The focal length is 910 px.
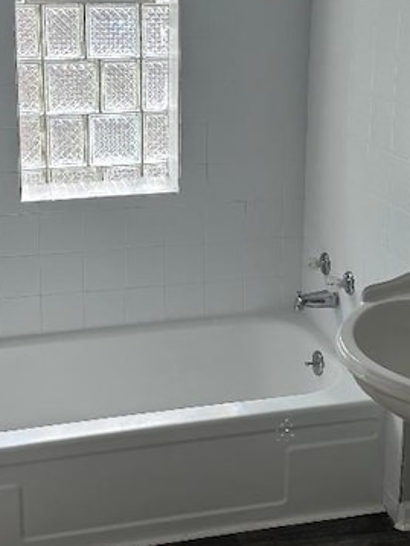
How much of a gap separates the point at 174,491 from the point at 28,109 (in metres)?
1.47

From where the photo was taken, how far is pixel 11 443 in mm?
2814

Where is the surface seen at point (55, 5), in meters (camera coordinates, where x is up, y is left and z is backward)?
(0.98, 0.55, -3.25)

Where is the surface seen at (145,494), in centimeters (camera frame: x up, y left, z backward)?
(-70, 19, -300)

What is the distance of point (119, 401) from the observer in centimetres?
362

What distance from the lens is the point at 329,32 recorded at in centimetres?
327

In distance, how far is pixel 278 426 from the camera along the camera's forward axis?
9.96 ft

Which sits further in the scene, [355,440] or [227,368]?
[227,368]

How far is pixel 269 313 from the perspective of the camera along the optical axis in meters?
3.78

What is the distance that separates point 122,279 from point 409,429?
122cm

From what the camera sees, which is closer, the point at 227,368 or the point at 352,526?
the point at 352,526

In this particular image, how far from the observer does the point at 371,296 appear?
2607 mm

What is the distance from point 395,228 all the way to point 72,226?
4.03 feet

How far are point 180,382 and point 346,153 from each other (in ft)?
3.71

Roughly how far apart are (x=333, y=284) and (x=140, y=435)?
93cm

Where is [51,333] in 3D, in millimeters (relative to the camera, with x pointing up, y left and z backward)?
(-229, 599, -3562)

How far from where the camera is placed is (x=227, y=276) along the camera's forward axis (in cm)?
370

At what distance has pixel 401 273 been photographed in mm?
2904

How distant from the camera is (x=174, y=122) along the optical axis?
11.4ft

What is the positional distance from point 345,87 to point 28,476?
1.68m
